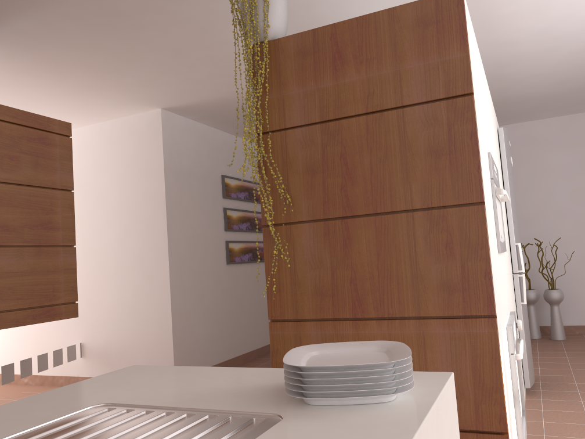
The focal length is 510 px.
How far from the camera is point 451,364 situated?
185cm

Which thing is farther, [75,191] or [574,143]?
[574,143]

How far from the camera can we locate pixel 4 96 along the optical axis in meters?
4.06

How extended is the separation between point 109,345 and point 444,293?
3.77m

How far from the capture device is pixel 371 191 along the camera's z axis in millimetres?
2009

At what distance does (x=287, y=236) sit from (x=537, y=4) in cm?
229

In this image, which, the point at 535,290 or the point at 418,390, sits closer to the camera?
the point at 418,390

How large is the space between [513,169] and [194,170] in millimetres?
3786

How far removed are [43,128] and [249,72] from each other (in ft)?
5.00

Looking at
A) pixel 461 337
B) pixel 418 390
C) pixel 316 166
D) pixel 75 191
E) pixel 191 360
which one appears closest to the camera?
pixel 418 390

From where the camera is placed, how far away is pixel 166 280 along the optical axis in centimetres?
452

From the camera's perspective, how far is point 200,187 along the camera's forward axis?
5078 mm

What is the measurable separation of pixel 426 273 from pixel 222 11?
196 cm

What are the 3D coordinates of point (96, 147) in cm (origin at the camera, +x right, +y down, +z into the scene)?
(-189, -69, 494)

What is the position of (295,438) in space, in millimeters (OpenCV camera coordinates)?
(4, 301, 707)

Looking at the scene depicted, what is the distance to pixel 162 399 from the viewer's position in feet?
3.21

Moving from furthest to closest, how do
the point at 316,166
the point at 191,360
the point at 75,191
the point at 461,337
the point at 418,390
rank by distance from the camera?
the point at 75,191 > the point at 191,360 > the point at 316,166 > the point at 461,337 > the point at 418,390

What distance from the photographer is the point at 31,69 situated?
141 inches

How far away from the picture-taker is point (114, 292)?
4.76 meters

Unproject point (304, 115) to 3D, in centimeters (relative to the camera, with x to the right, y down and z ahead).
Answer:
(5, -43, 214)

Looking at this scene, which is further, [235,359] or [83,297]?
[235,359]

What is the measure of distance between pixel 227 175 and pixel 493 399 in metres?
4.18

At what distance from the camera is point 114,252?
15.7 feet
